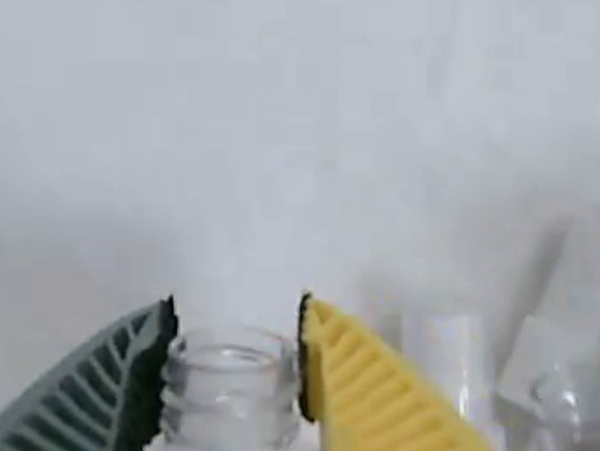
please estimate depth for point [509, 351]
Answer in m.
0.162

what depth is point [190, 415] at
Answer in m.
0.121

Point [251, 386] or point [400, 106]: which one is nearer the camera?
point [251, 386]

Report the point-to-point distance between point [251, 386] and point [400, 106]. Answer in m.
0.069

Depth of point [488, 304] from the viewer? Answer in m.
0.161

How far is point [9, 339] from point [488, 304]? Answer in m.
0.102

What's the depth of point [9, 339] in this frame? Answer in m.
0.171

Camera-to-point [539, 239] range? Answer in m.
0.160

